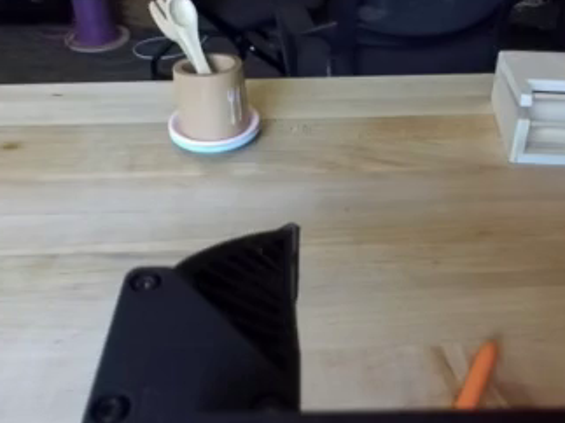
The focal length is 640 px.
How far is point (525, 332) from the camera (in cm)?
35.9
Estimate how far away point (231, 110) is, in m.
0.501
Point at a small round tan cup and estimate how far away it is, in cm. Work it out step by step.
Pixel: (212, 98)
Endpoints: (176, 103), (245, 92)
Apparent span = √((245 - 176)² + (103 - 92)²) = 70 px
Physical span ≈ 5.5 cm
Depth = focal length · physical span / apparent span = 640 · 5.5 / 70 = 50.3 cm
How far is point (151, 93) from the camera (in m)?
0.565
